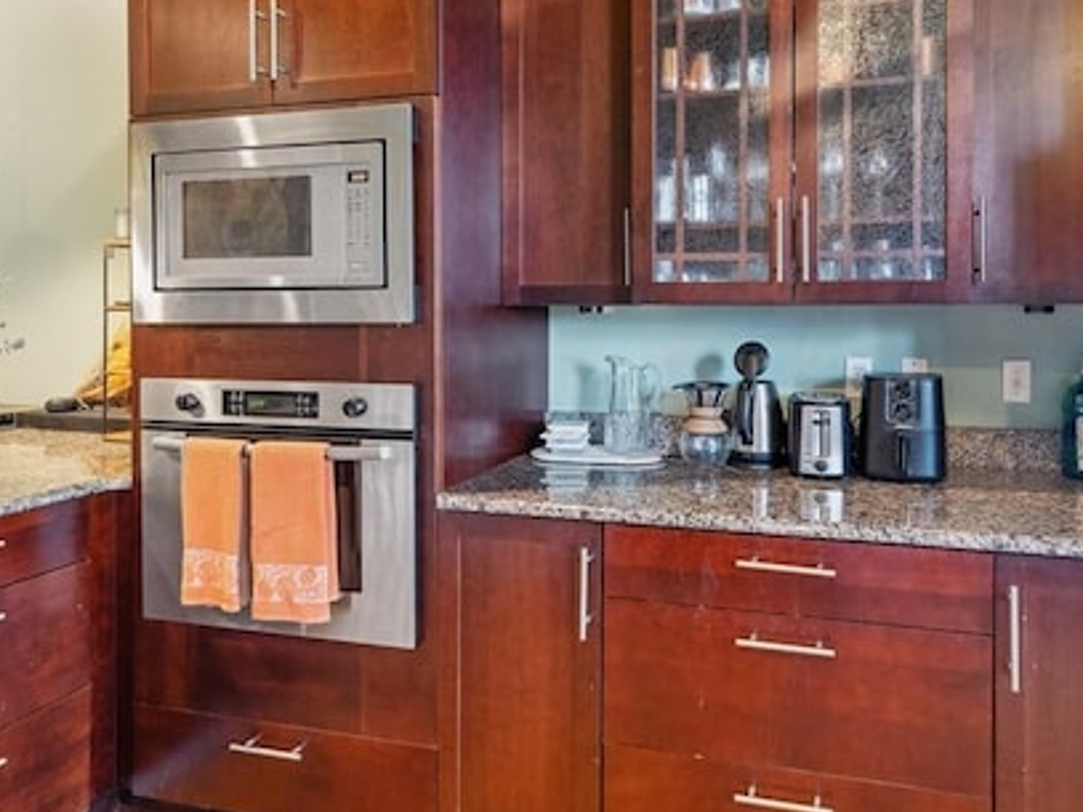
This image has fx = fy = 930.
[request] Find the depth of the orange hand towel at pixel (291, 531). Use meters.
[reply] ~2.262 meters
